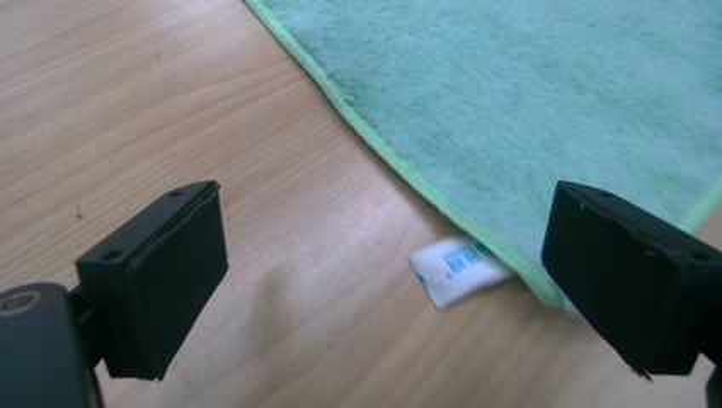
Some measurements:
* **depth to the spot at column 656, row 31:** 181 millimetres
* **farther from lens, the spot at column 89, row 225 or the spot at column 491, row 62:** The spot at column 491, row 62
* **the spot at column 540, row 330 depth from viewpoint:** 124 millimetres
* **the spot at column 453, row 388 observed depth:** 117 millimetres
